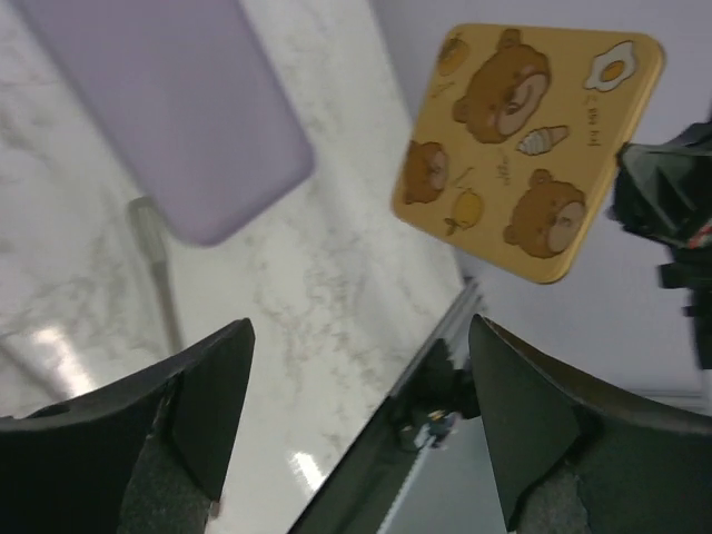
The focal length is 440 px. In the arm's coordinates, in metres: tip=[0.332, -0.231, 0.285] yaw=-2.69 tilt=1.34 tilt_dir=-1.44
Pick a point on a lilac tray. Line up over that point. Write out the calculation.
Lilac tray: pixel (176, 80)
Spot straight below the gripper: (53, 363)
Gap right in the picture: about 0.049 m
Gap up in the picture: about 0.263 m
Picture right, in the arm's axes = (cos(yaw), sin(yaw)) = (cos(-2.69), sin(-2.69)) = (-0.900, -0.436)
Picture up, in the arm's axes = (-sin(yaw), cos(yaw)) = (0.436, -0.900)
Move = gap right * picture right + gap up * picture up = 0.049 * (-0.900, -0.436) + 0.263 * (0.436, -0.900) = (0.071, -0.258) m
Goal = tip + move = (0.332, -0.231) + (0.071, -0.258) = (0.403, -0.489) m
Distance to move = sqrt(0.071^2 + (-0.258)^2) = 0.268 m
Lined up already (within 0.02 m)? 0.268 >= 0.02, so no
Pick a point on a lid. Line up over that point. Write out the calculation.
Lid: pixel (530, 110)
Spot straight below the gripper: (53, 363)
Gap right in the picture: about 0.197 m
Gap up in the picture: about 0.192 m
Picture right, in the arm's axes = (cos(yaw), sin(yaw)) = (cos(-2.69), sin(-2.69)) = (-0.900, -0.436)
Picture up, in the arm's axes = (-sin(yaw), cos(yaw)) = (0.436, -0.900)
Move = gap right * picture right + gap up * picture up = 0.197 * (-0.900, -0.436) + 0.192 * (0.436, -0.900) = (-0.094, -0.259) m
Goal = tip + move = (0.332, -0.231) + (-0.094, -0.259) = (0.238, -0.490) m
Distance to move = sqrt((-0.094)^2 + (-0.259)^2) = 0.276 m
Lined up already (within 0.02 m)? 0.276 >= 0.02, so no
